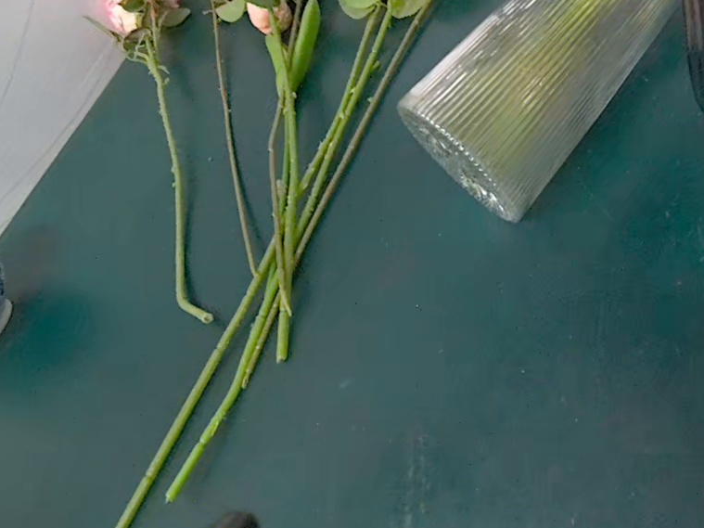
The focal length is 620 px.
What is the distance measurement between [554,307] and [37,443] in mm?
395

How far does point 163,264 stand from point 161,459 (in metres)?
0.16

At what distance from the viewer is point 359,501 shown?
0.34m

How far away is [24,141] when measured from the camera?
32.08 inches

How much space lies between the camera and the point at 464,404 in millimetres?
321

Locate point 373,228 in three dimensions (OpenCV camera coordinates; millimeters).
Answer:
(18, -22, 424)

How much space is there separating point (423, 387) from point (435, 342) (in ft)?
0.08

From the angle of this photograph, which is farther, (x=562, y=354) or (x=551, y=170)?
(x=551, y=170)

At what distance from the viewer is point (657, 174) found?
0.30 metres

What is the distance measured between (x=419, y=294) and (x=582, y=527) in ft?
0.51

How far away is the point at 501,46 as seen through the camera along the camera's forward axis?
321 mm

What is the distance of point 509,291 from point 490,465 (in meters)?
0.08

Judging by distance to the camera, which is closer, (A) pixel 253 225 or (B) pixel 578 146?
(B) pixel 578 146

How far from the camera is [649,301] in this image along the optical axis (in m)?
0.28

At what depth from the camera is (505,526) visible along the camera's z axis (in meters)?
0.28

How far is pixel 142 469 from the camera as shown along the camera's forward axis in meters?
0.46

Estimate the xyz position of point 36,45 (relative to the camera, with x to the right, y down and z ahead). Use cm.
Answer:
(-32.7, -23.1, 81.3)

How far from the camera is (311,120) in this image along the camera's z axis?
529 millimetres

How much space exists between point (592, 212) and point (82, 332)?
0.42 meters

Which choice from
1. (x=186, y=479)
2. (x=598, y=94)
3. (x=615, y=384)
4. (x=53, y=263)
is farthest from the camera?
(x=53, y=263)

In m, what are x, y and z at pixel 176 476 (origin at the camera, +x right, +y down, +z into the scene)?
(-0.092, 0.113, 0.427)

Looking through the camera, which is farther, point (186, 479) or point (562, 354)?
point (186, 479)

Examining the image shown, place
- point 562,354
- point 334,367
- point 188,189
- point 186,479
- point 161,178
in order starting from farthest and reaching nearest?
1. point 161,178
2. point 188,189
3. point 186,479
4. point 334,367
5. point 562,354
